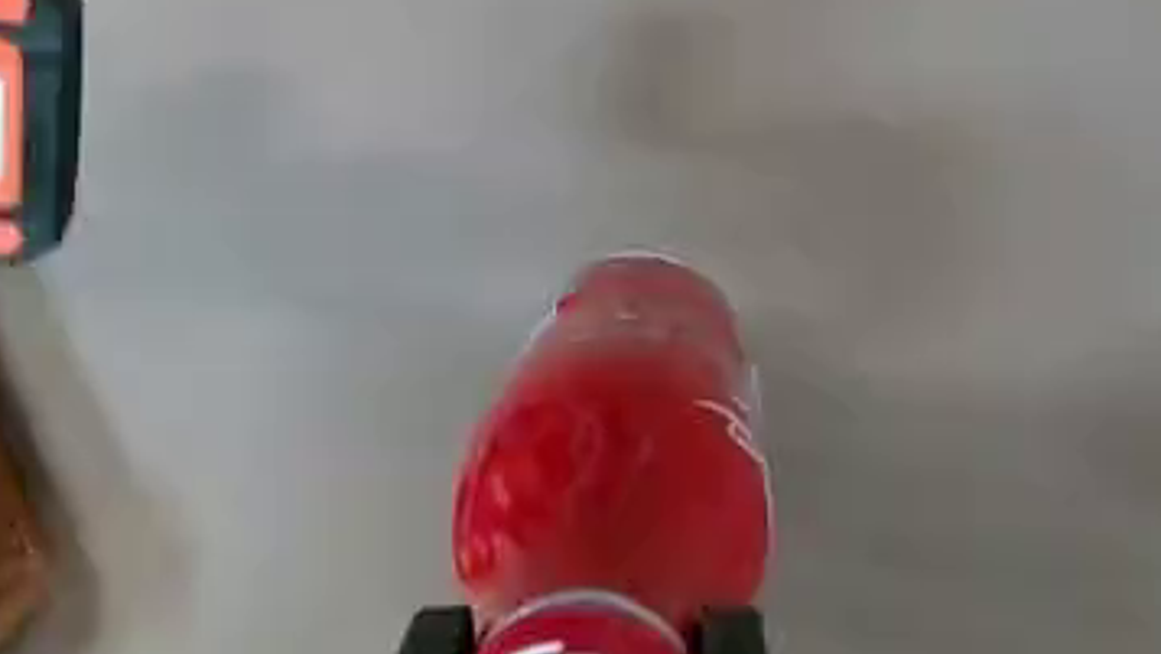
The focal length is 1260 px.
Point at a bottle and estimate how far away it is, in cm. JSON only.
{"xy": [613, 522], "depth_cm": 16.5}
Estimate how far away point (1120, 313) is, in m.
0.401
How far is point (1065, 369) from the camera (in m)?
0.410
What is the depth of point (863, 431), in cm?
45.0
